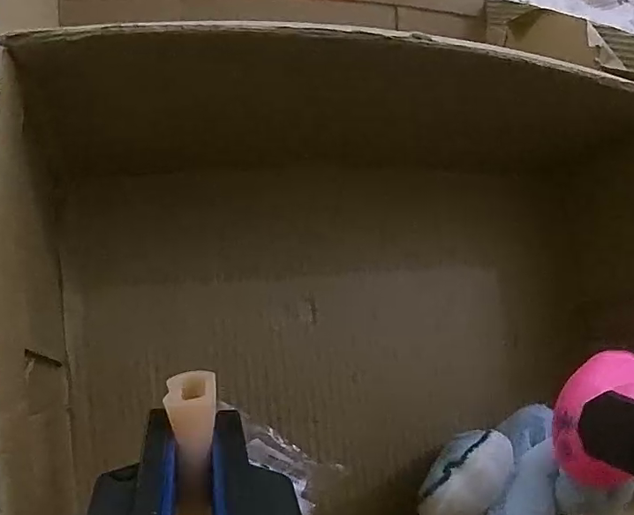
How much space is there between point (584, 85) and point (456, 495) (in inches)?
6.41

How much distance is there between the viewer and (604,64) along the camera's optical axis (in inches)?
9.94

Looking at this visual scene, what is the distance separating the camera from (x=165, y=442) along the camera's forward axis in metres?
0.102

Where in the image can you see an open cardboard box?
(23, 248)

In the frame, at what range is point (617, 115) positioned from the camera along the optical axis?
0.218 m

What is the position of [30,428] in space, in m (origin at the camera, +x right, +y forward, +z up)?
(-0.074, 0.124, -0.046)

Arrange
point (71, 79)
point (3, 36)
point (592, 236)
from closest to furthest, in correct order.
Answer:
point (3, 36)
point (71, 79)
point (592, 236)

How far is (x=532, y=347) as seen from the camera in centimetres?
26.8

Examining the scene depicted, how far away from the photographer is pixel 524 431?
0.737 ft

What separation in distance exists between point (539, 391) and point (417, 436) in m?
0.078

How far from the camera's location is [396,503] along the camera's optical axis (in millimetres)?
219

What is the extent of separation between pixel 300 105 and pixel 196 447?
12.6 centimetres

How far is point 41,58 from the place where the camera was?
12.8cm

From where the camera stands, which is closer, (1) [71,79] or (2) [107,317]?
(1) [71,79]

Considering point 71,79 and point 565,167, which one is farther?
point 565,167

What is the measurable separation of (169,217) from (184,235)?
1.0cm

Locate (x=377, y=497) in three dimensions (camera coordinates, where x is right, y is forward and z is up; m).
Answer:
(0.030, 0.218, -0.102)

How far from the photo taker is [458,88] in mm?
189
